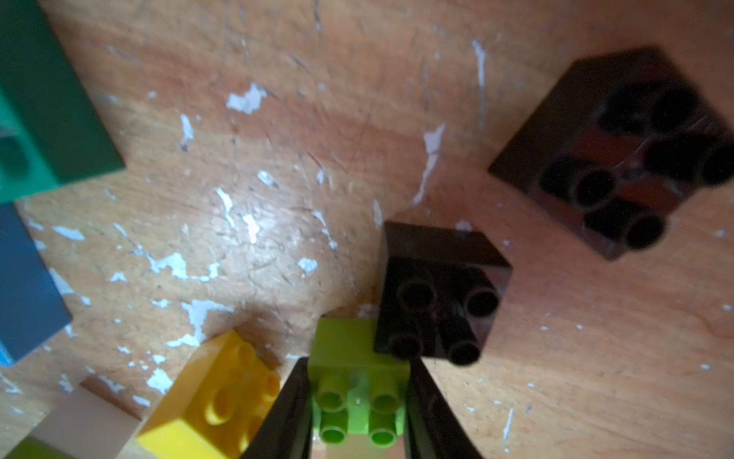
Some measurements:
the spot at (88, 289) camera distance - 9.6 cm
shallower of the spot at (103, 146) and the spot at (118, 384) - the spot at (103, 146)
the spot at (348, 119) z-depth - 7.2 cm
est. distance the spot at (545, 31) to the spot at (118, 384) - 19.8 cm
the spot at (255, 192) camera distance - 8.0 cm
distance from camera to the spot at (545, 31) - 6.2 cm
